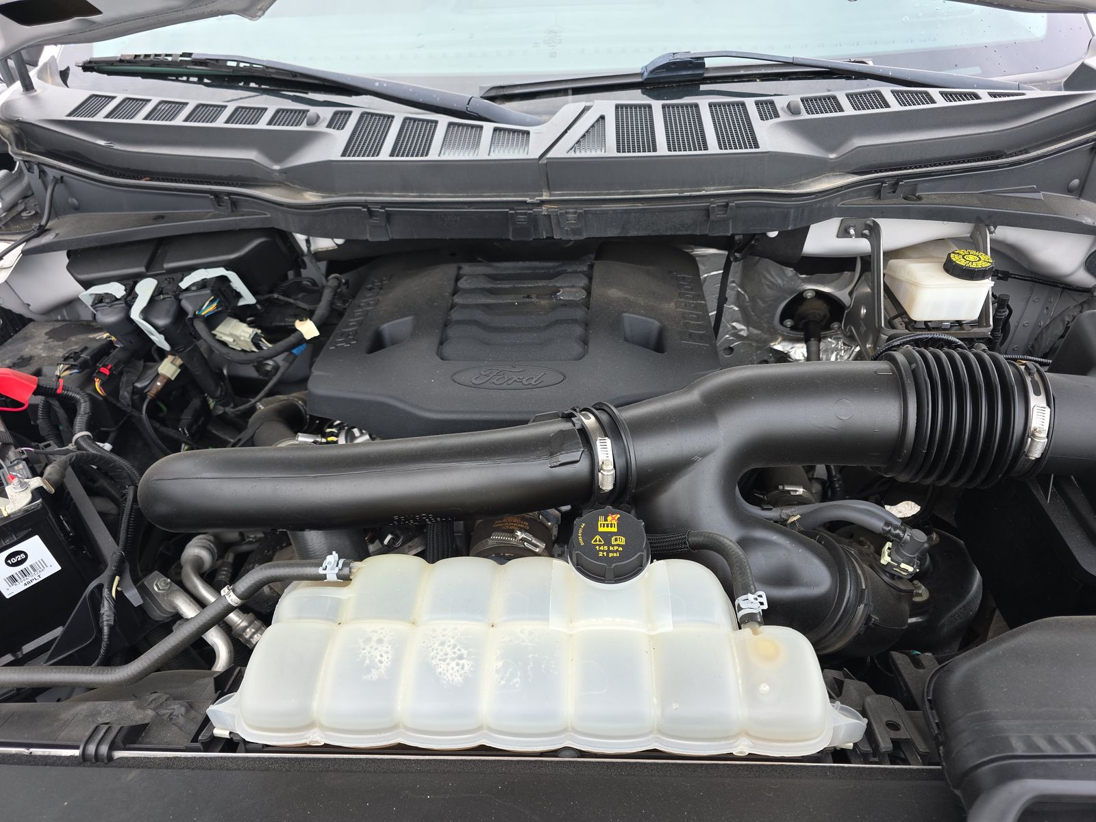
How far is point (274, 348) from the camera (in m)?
0.833
